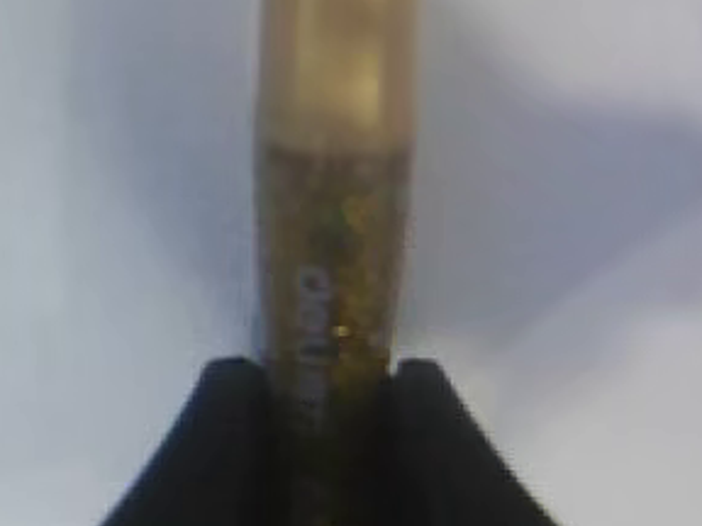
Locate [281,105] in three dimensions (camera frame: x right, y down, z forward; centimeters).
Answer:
(-0.6, -1.3, 9.9)

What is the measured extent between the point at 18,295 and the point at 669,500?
7.9 centimetres

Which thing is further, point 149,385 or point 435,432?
point 149,385

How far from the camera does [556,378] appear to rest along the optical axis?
0.138 m

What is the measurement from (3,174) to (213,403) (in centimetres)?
3.7

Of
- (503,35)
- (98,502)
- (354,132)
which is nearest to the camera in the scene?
(354,132)

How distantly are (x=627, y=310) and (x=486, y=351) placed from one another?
0.63 inches

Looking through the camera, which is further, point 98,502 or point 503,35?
point 98,502

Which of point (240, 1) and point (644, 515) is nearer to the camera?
point (240, 1)

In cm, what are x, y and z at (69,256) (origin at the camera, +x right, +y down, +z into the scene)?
(-3.1, -0.1, 12.9)

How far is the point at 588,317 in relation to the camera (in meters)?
0.135

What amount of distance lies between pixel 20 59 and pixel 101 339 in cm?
3.3

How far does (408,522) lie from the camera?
0.316 ft

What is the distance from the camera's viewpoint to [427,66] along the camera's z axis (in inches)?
4.77

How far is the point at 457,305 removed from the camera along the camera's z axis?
13.4cm

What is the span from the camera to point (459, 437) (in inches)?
4.04

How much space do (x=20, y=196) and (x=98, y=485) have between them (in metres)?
0.037

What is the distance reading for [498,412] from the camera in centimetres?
14.0

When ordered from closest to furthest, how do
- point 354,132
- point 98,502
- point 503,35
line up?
1. point 354,132
2. point 503,35
3. point 98,502

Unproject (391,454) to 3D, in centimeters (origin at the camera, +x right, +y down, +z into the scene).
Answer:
(0.3, 1.6, 10.3)

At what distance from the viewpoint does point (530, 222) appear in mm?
130

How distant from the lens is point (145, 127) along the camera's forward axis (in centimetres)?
12.3

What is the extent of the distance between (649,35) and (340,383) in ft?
0.156
